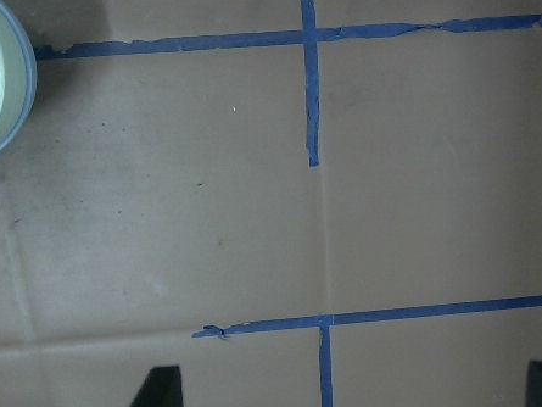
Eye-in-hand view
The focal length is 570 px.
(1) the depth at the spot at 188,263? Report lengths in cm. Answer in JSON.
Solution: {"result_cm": 47.5}
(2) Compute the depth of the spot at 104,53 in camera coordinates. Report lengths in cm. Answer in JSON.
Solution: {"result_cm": 42.4}
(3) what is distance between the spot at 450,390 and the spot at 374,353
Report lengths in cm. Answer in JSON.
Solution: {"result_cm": 8.1}
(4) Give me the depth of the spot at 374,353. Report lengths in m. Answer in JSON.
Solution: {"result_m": 0.502}
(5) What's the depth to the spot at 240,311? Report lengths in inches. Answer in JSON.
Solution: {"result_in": 19.2}
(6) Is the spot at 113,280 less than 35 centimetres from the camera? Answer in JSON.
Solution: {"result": false}
